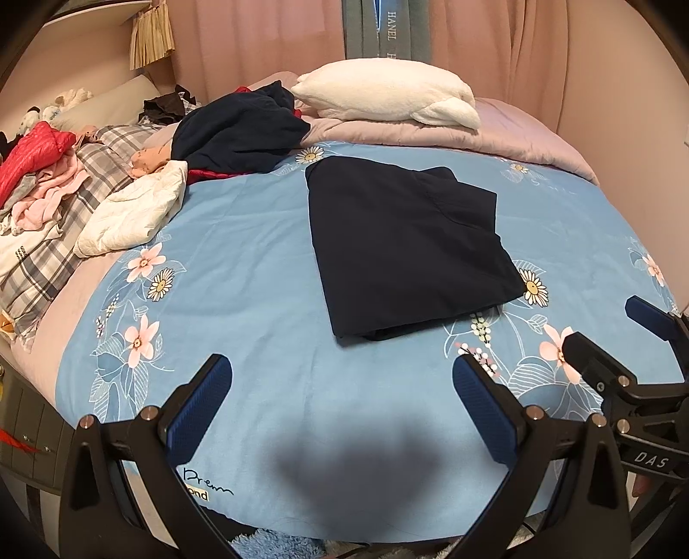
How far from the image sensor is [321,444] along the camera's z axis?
0.214m

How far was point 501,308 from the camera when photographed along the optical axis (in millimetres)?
298

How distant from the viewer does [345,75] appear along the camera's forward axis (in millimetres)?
568

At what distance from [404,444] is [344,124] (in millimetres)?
734

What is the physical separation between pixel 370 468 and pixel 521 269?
33.8 centimetres

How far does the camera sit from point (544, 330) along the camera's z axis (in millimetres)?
269

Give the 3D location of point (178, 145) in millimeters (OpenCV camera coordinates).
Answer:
(-425, -354, 513)

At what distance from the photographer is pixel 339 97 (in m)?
0.593

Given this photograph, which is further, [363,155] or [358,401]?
[363,155]

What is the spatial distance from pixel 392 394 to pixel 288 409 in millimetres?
103

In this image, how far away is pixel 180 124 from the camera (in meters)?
0.500

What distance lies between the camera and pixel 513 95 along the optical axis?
3.073ft

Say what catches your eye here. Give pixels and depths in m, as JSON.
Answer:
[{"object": "white pillow", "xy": [388, 95], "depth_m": 0.562}, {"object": "unfolded dark garment", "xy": [237, 129], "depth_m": 0.528}, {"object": "blue floral bedspread", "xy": [259, 241], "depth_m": 0.410}, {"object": "white jacket", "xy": [134, 211], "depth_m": 0.439}, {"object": "dark navy garment", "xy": [401, 241], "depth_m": 0.312}]

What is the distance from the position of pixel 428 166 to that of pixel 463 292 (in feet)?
1.380

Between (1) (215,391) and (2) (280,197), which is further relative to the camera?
(2) (280,197)

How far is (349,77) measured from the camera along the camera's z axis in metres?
0.565

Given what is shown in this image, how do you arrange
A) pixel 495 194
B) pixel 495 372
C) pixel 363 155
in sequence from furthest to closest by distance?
pixel 363 155
pixel 495 194
pixel 495 372

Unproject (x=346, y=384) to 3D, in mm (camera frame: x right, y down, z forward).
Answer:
(1, 100, 254)
